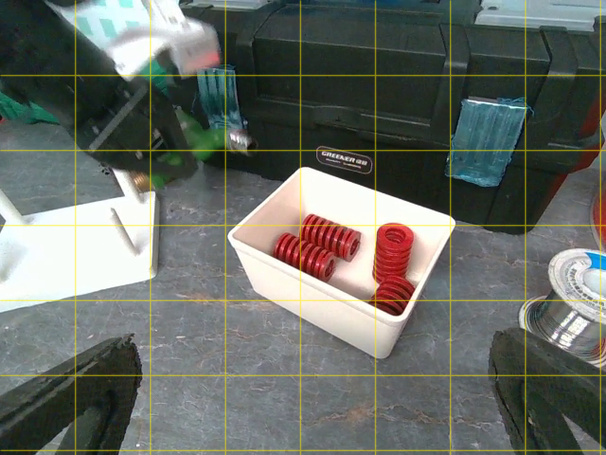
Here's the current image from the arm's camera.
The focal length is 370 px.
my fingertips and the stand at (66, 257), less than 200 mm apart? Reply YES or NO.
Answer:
NO.
